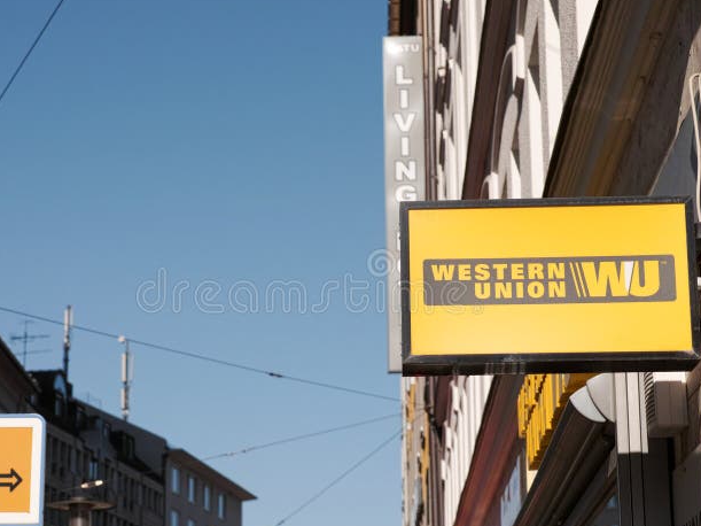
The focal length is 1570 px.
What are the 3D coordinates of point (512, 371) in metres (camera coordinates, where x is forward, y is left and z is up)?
(5.47, -0.56, -0.38)

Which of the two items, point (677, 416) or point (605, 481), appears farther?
point (605, 481)

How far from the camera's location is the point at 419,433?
157 ft

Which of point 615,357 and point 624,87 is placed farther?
point 624,87

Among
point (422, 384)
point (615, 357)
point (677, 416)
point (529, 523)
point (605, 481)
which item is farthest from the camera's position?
point (422, 384)

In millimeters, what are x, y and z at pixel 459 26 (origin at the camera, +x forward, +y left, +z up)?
(19857, -1368, 2961)

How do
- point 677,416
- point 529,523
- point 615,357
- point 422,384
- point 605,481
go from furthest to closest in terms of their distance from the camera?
1. point 422,384
2. point 529,523
3. point 605,481
4. point 677,416
5. point 615,357

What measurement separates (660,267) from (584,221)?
312 mm

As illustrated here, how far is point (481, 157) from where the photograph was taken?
16883 mm

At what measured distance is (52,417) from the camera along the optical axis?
69.1 m

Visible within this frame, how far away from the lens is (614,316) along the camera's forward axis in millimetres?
5347

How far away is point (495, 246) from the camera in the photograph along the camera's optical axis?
18.0ft

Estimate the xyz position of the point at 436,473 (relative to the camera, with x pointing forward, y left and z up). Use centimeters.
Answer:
(3339, -182, -446)

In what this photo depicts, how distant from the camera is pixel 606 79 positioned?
293 inches

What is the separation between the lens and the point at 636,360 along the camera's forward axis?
17.4ft

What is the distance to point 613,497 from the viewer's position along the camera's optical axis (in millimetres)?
8228

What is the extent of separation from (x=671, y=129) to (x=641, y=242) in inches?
46.2

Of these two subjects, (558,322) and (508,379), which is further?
(508,379)

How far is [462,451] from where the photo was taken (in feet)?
78.8

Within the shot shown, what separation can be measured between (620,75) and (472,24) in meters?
10.9

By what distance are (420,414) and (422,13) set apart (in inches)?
625

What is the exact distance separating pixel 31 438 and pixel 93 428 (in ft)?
217

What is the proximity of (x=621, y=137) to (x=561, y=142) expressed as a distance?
48.4 inches
